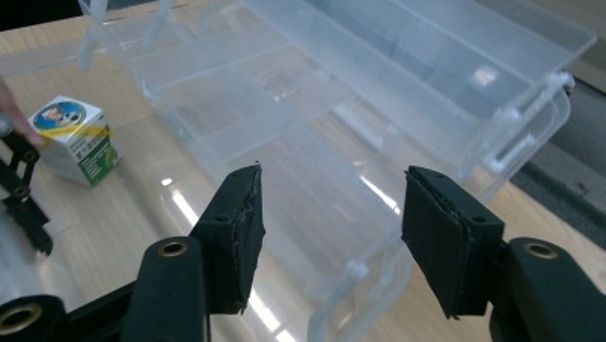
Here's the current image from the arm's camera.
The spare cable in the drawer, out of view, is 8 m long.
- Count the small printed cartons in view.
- There is one small printed carton.
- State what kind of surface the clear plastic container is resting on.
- It is resting on a light wood-look tabletop.
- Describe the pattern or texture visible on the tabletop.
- light wood grain
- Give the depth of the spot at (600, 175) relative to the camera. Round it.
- I'd estimate 132 cm.
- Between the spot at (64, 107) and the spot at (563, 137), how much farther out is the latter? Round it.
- By about 113 cm.
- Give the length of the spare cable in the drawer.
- 8 m
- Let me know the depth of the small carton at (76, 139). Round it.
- Looks like 27 cm.
